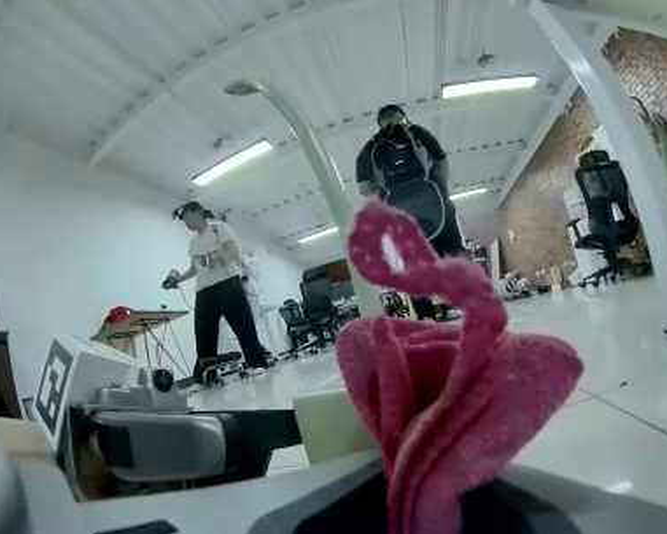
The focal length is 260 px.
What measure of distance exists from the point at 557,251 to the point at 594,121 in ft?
7.47

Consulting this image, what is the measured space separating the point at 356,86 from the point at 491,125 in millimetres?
2373

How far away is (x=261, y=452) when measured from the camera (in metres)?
0.16

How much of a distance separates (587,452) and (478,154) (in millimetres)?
5675

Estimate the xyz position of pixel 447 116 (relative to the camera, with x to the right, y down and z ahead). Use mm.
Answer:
(1558, -2368, 3612)

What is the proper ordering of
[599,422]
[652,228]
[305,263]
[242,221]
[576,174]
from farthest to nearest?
1. [305,263]
2. [242,221]
3. [576,174]
4. [652,228]
5. [599,422]

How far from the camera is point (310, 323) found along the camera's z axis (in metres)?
3.17

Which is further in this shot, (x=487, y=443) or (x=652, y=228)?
(x=652, y=228)

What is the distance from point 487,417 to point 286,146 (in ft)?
14.28

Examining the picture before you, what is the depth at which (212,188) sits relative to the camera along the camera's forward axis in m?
4.34

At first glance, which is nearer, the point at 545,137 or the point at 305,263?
the point at 545,137

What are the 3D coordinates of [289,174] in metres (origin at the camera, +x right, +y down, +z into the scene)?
(-0.776, -1.576, 4.672)

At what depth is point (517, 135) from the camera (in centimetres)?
393.6

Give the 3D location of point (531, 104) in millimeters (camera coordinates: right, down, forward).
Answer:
(2770, -2719, 3119)

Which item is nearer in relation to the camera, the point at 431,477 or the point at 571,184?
the point at 431,477

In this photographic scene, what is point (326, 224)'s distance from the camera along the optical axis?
649.3 centimetres

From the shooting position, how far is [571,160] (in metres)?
2.69

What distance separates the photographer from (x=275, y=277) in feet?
20.15

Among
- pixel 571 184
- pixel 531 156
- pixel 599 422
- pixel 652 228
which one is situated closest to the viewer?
pixel 599 422

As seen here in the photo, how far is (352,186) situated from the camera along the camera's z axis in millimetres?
5471

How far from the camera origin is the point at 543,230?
390.1cm

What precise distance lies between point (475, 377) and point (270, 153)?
4431 mm

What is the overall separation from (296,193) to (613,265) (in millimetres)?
5065
